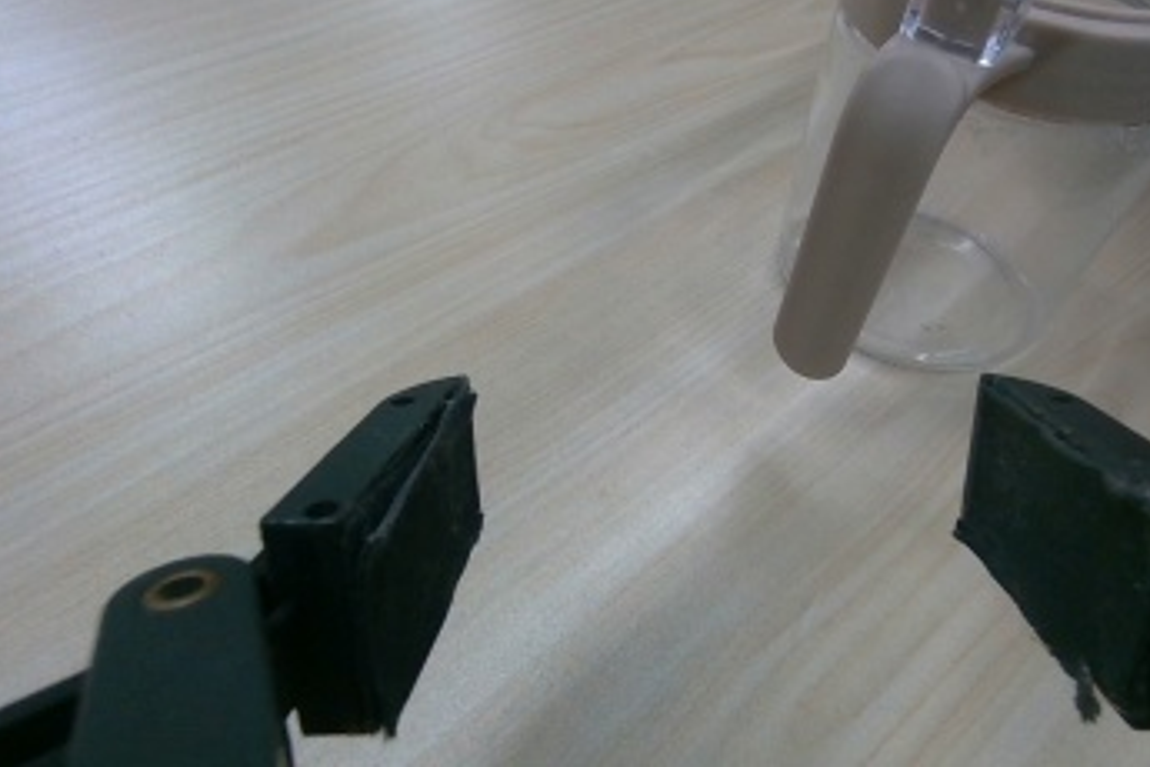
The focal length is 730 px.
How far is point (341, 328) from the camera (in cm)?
18.7
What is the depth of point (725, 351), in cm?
19.3
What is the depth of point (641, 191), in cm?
23.3
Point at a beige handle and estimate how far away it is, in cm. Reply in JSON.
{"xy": [918, 85], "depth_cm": 11.5}
